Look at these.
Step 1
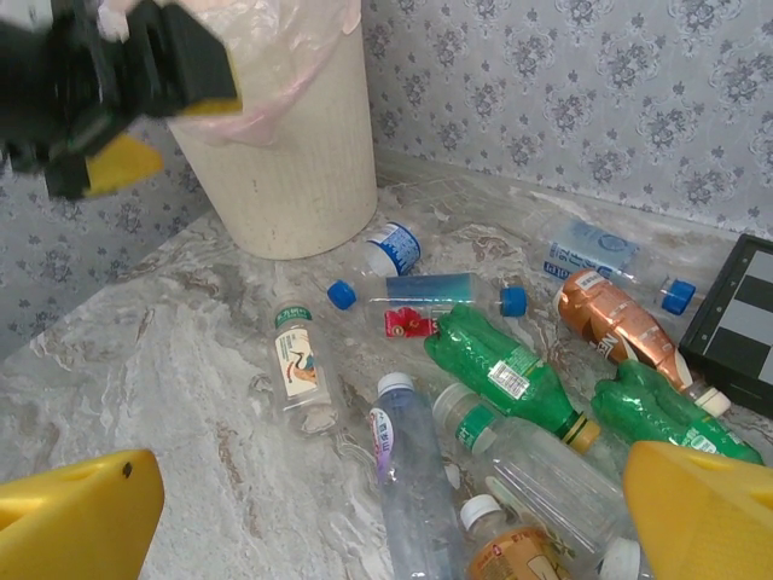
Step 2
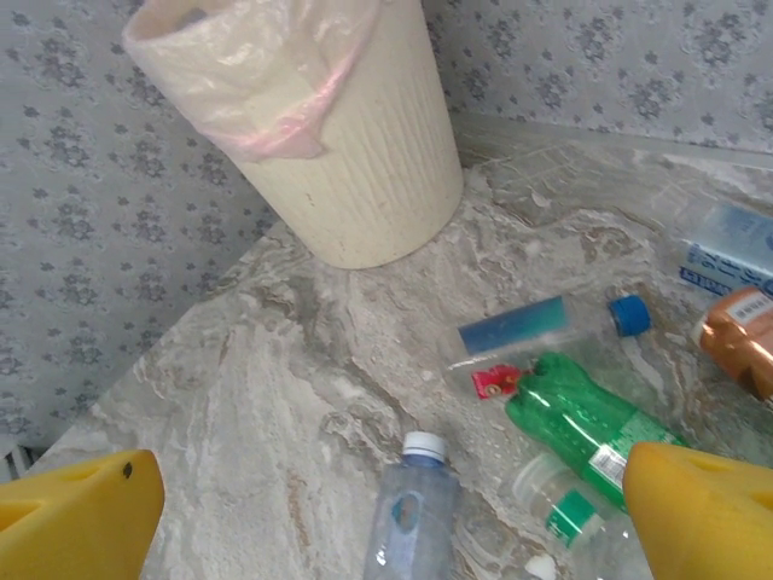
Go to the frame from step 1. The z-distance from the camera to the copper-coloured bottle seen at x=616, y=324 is 416mm.
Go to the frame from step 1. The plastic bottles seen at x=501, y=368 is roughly 54mm across.
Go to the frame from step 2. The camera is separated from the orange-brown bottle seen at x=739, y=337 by 301mm.
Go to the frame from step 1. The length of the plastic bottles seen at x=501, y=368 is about 160mm.
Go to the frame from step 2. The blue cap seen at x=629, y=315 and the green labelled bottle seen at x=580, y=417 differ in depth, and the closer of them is the green labelled bottle.
